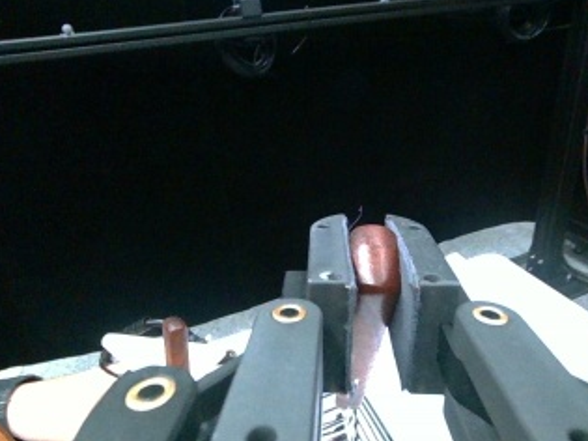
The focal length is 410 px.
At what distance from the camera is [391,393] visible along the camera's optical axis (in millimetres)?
414

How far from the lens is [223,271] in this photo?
1.131 meters

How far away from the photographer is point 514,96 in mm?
1215

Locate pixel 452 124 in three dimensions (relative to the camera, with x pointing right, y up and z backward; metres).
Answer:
(0.477, 0.289, -1.183)

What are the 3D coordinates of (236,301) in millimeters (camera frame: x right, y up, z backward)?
(-164, -234, -1190)

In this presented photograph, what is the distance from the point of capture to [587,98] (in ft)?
3.952

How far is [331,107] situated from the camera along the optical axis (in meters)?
1.031

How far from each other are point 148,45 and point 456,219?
3.506 ft

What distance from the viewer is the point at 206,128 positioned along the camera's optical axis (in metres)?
0.953

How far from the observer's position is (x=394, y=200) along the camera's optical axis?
123.2 centimetres

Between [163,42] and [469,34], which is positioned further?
[469,34]

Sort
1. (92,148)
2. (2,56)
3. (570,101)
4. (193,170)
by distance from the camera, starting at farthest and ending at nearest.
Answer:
(570,101)
(193,170)
(92,148)
(2,56)

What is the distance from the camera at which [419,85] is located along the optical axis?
1.086 m

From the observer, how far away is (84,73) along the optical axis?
2.742 feet

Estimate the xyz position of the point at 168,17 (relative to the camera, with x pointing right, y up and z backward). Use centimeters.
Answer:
(-25.2, 41.2, -83.8)

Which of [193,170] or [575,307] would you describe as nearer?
[575,307]

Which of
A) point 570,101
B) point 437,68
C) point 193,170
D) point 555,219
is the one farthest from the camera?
point 555,219

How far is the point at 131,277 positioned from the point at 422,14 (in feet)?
3.147

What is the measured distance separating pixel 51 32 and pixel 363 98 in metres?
0.688

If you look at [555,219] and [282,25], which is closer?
[282,25]

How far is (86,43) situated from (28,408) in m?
0.642

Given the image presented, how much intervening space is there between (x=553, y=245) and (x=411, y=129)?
2.594 feet

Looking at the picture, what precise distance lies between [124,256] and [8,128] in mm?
363
